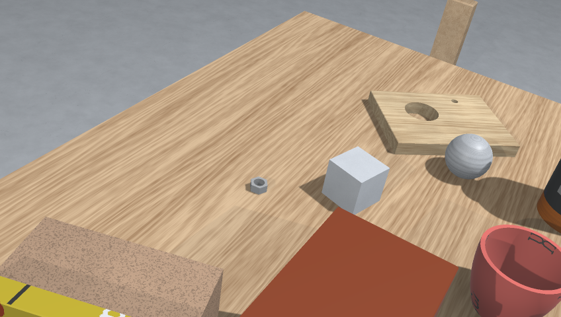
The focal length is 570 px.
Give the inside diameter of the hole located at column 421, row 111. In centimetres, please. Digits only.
3.4
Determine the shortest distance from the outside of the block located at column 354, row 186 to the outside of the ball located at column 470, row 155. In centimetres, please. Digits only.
7.5
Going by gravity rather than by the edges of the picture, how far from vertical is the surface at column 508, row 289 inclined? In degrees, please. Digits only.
2
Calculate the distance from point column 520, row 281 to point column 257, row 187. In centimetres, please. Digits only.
20.2
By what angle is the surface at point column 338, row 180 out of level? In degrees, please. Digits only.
90
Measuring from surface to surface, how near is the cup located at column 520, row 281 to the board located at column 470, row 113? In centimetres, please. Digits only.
14.5
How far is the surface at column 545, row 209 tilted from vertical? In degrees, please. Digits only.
0
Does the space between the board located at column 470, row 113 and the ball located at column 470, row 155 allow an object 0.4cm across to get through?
Yep
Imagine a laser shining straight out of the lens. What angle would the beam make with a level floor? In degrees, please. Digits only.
36
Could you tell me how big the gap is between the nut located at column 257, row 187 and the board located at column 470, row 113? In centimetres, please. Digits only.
13.4
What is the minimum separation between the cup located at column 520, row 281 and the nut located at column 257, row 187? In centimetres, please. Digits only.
16.1
